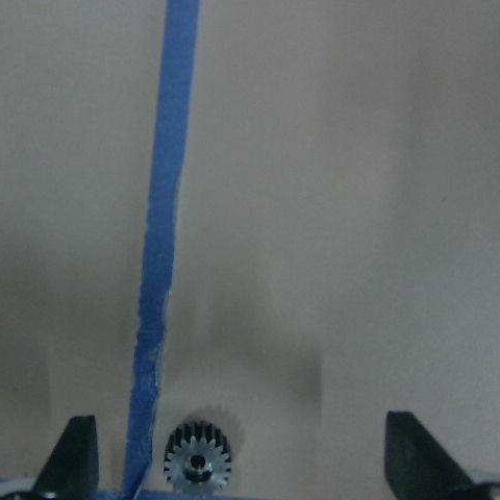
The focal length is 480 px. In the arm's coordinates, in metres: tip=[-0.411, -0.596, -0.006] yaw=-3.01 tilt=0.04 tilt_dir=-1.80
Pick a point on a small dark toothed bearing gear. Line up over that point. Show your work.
Small dark toothed bearing gear: at (199, 458)
Where the gripper would land: (237, 421)
Offset right in the picture: about -0.013 m
Offset up in the picture: about -0.010 m
Picture right, in the arm's axes = (cos(yaw), sin(yaw)) = (cos(-3.01), sin(-3.01)) = (-0.991, -0.131)
Picture up, in the arm's axes = (-sin(yaw), cos(yaw)) = (0.131, -0.991)
Move = offset right * picture right + offset up * picture up = -0.013 * (-0.991, -0.131) + (-0.010) * (0.131, -0.991) = (0.012, 0.012) m
New position = tip + move = (-0.411, -0.596) + (0.012, 0.012) = (-0.399, -0.584) m
Distance to move = sqrt(0.012^2 + 0.012^2) = 0.017 m
Lined up already (within 0.02 m)? 0.017 < 0.02, so yes
